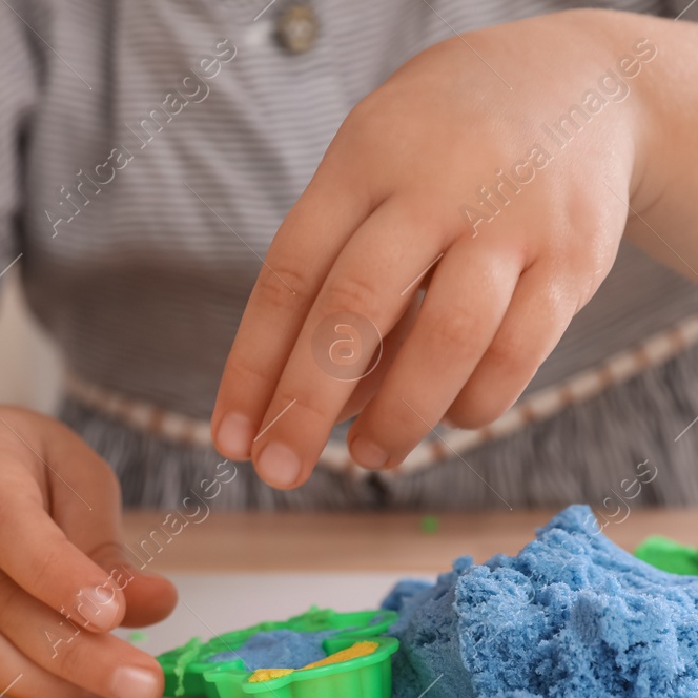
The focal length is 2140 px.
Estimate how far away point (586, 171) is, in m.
0.504
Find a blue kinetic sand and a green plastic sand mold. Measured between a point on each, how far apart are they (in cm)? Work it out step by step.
Blue kinetic sand: at (595, 681), depth ≈ 47.1 cm
Green plastic sand mold: at (309, 622), depth ≈ 54.7 cm
Gap in the image plane ≈ 5.8 cm
Depth gap = 54.7 − 47.1 = 7.6 cm
Straight-line distance = √(gap in the image plane² + depth gap²) = √(5.8² + 7.6²) = 9.6 cm
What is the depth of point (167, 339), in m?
0.774
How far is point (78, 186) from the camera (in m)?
0.768
